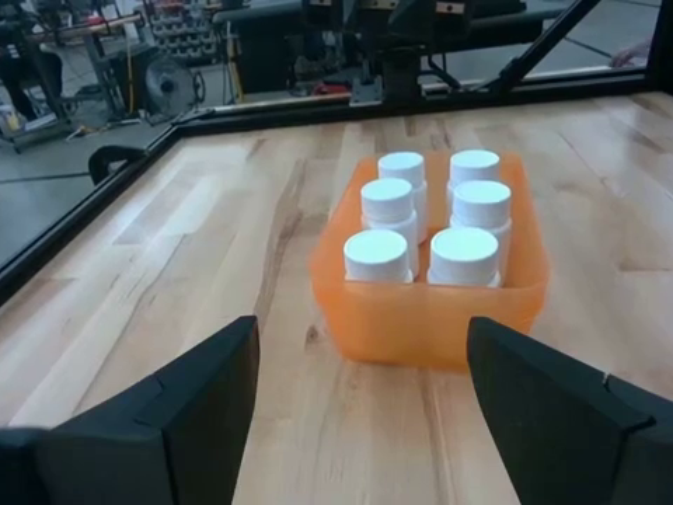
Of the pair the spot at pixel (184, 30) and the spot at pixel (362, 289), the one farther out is the spot at pixel (184, 30).
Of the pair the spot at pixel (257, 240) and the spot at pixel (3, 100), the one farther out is the spot at pixel (3, 100).
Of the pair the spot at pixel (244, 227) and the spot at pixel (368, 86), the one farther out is the spot at pixel (368, 86).
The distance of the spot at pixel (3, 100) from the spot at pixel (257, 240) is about 4.085 metres.
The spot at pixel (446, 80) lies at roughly 0.726 metres from the camera.
